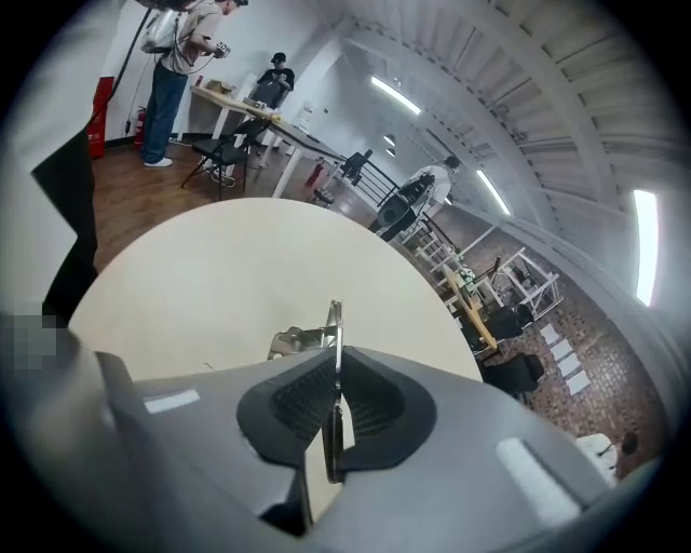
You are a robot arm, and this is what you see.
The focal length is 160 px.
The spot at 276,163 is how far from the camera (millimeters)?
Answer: 2023 mm.
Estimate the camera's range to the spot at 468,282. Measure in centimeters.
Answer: 112.9 cm.
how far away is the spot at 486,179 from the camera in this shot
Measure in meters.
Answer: 2.020 m.
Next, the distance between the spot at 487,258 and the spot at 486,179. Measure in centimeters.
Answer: 178.9 cm.
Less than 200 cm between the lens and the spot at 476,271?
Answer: No.
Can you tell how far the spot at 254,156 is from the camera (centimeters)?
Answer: 175.5 cm.
